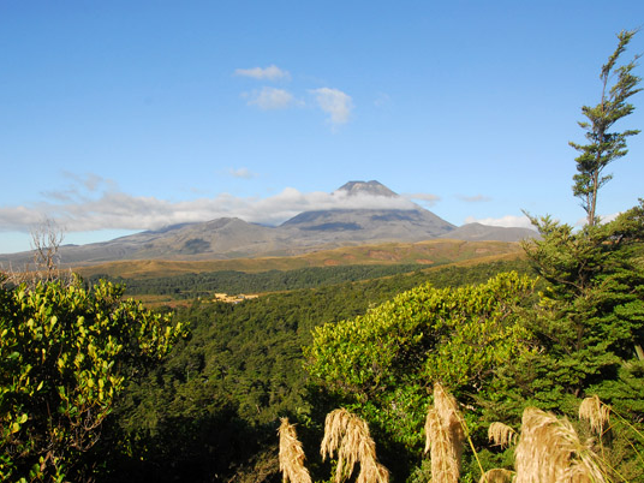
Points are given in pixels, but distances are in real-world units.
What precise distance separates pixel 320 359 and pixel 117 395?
756 centimetres

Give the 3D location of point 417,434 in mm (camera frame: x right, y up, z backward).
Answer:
(3141, -6368, -13365)

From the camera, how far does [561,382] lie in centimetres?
1669

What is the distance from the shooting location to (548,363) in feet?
52.5

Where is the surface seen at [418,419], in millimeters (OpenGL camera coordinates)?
(3214, -5955, -13508)

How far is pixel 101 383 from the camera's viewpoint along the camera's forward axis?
25.1ft

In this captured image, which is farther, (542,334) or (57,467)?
(542,334)

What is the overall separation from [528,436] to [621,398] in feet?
51.9

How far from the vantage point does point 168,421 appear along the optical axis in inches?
650

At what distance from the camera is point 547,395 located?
52.7 ft

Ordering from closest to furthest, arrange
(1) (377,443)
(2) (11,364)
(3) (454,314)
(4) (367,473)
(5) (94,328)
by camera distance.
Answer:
(4) (367,473)
(2) (11,364)
(5) (94,328)
(1) (377,443)
(3) (454,314)

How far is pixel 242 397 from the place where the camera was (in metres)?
46.4

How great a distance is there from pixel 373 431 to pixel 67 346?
9.27 metres

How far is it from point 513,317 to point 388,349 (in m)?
12.0

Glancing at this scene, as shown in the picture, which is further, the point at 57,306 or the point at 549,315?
the point at 549,315

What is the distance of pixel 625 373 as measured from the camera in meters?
15.2

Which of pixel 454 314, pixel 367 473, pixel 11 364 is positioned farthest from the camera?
pixel 454 314

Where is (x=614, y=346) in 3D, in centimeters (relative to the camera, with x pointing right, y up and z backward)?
(1239, -446, -1743)

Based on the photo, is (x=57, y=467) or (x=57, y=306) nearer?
(x=57, y=467)

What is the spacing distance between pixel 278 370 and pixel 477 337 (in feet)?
160

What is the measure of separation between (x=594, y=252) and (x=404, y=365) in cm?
985

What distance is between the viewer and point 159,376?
54429mm

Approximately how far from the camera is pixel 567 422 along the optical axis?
3.32m
